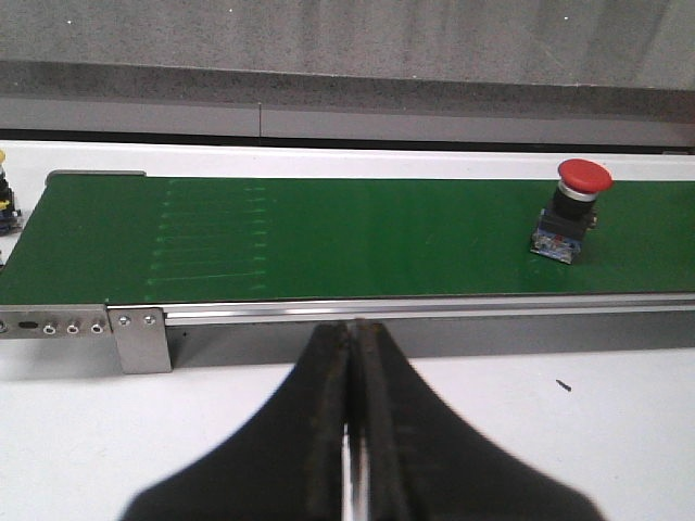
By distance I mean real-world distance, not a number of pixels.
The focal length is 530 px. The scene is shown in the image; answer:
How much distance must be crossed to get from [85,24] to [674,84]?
0.70 meters

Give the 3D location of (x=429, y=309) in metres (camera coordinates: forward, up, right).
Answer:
(0.387, -0.053, 0.059)

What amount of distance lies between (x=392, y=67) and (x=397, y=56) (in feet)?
0.12

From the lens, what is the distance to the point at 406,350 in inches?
16.88

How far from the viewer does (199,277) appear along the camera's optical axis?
373 mm

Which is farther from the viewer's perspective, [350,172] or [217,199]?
[350,172]

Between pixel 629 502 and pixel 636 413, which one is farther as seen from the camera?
pixel 636 413

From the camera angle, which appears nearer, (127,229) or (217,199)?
(127,229)

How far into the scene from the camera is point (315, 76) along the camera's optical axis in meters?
0.59

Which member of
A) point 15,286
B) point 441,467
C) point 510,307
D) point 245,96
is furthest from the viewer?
point 245,96

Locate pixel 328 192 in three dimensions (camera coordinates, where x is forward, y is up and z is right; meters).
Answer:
(0.464, 0.038, -0.017)

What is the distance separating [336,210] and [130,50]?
315 millimetres

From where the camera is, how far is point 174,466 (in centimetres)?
34.1

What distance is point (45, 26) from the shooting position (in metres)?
0.60

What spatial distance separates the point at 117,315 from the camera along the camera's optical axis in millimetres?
349

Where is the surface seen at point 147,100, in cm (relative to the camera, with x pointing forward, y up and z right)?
(59.2, 15.0, -22.2)

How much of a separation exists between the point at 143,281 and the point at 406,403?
12.57 inches

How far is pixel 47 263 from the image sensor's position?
369mm

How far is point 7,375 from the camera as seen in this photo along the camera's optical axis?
1.238ft

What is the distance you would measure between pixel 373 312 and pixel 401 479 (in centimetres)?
31.7

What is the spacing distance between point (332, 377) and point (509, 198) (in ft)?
1.38

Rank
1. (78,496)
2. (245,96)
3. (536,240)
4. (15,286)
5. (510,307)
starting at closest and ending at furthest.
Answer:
1. (78,496)
2. (15,286)
3. (510,307)
4. (536,240)
5. (245,96)

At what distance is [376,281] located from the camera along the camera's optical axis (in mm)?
386
